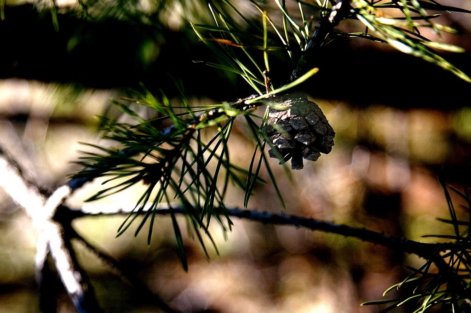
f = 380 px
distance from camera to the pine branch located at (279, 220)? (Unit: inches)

Around 8.6 inches

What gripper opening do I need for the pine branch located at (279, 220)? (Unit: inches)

Around 0.2 inches

